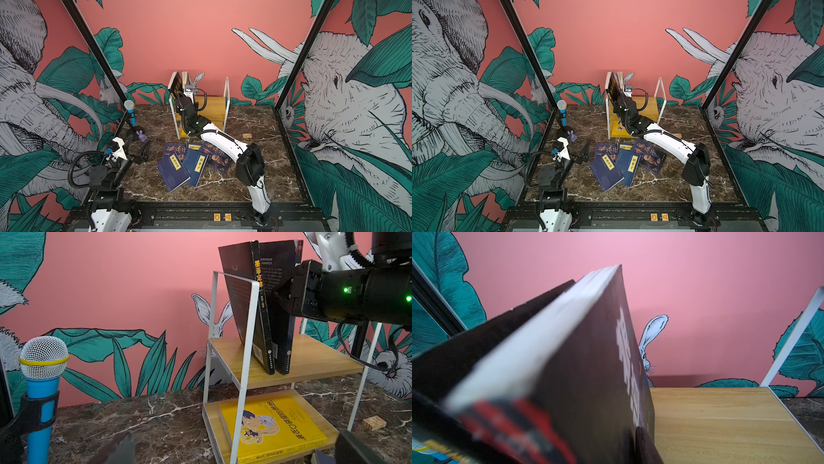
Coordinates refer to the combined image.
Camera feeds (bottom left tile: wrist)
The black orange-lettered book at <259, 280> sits 9.5 inches from the gripper's fingertips.
